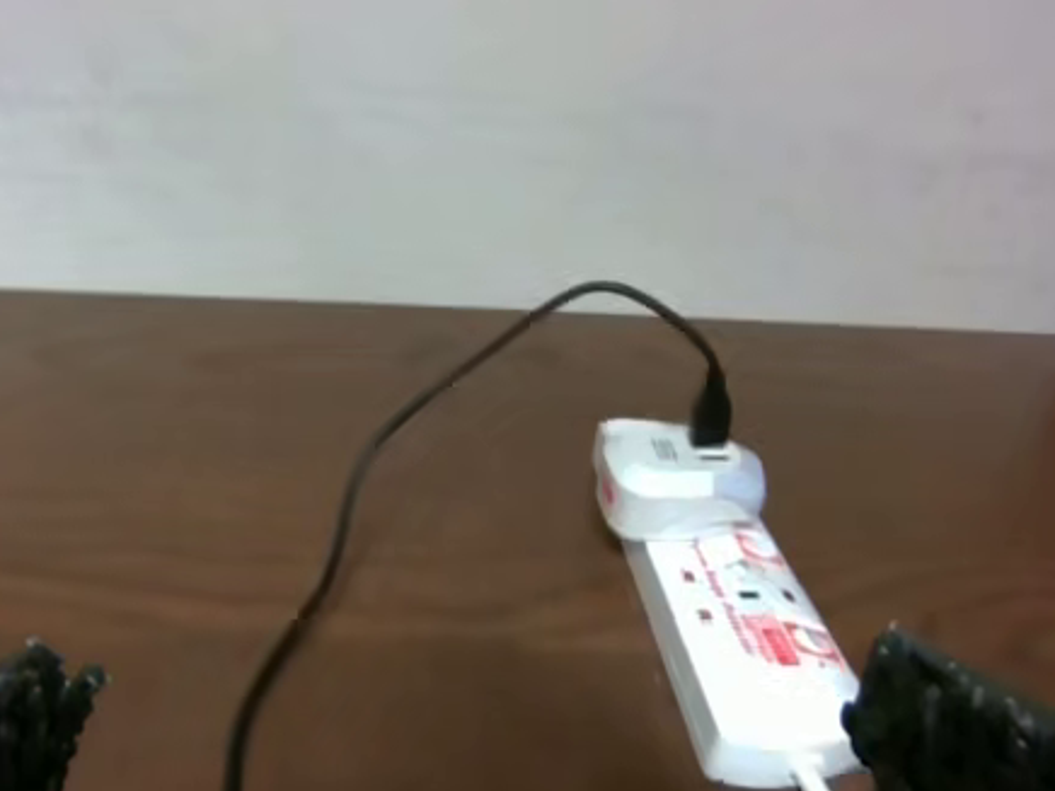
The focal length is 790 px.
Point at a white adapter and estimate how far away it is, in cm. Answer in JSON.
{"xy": [761, 676], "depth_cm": 27.9}
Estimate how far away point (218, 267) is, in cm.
60.0
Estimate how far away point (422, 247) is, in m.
0.60
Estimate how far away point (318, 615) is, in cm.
32.9
